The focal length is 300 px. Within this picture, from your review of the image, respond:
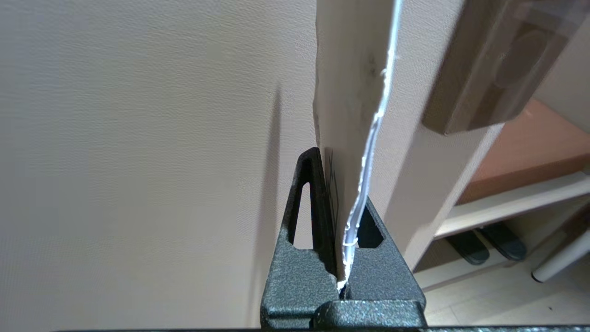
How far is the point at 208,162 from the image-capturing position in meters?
0.186

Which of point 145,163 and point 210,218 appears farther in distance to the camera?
point 210,218

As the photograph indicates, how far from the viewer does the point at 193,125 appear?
0.543ft

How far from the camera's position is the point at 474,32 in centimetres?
16.8

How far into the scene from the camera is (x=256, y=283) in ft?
1.040

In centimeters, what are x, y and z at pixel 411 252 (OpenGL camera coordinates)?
(15.5, -11.2, -40.2)

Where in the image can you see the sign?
(364, 152)

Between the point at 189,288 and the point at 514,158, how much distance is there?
2.370 feet

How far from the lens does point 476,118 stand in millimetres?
212

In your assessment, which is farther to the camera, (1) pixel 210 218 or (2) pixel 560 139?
(2) pixel 560 139

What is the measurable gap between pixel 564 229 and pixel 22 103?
1252 mm

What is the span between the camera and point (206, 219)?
8.75 inches

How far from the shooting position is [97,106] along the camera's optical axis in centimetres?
14.3

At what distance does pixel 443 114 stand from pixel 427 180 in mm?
97

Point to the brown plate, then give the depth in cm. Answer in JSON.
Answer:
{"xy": [483, 73], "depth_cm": 18.4}

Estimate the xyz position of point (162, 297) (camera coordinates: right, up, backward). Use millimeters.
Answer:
(-122, -118, -275)

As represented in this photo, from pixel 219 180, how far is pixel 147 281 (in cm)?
12.4

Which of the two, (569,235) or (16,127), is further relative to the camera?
(569,235)

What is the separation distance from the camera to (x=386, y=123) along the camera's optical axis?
0.704 feet
